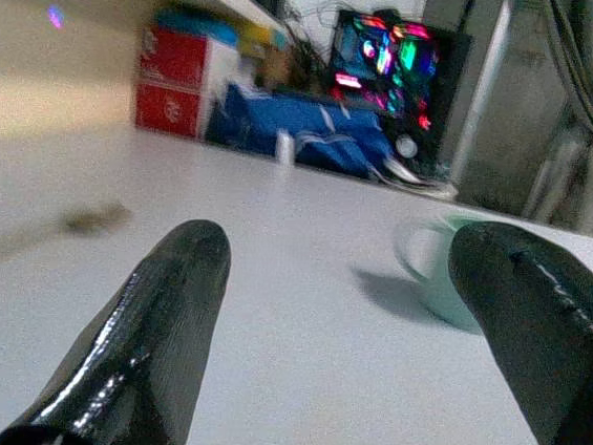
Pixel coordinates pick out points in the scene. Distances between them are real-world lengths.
Euclidean distance the spot at pixel (541,302) to the spot at pixel (276,399)	19.4 cm
point-to-point distance the spot at pixel (239,130)–the spot at pixel (401,136)	43.8 cm
measured distance the spot at pixel (496,291) to the spot at pixel (363,270)	34.3 cm
sensor-to-spot at pixel (541,302) distance	7.1 cm
